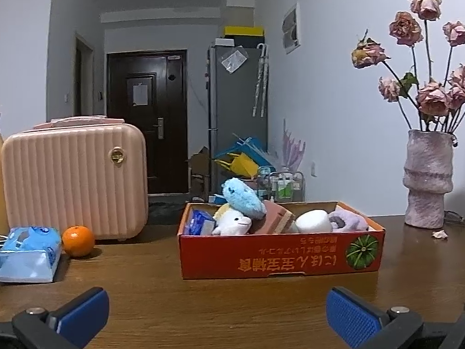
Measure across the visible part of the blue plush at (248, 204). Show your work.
Real size: about 9.0 cm
Opposite edges: (223, 183), (263, 217)
Apparent size = sqrt((263 - 223)^2 + (217 - 183)^2) = 52 px
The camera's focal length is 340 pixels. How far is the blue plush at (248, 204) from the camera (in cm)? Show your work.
Depth = focal length * real size / apparent size = 340 * 9.0 / 52 = 58.8 cm
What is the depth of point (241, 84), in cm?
314.0
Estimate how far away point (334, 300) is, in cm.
13.3
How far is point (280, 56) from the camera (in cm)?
264.8
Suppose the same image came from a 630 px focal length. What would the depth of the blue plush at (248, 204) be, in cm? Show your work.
Depth = focal length * real size / apparent size = 630 * 9.0 / 52 = 109.0 cm
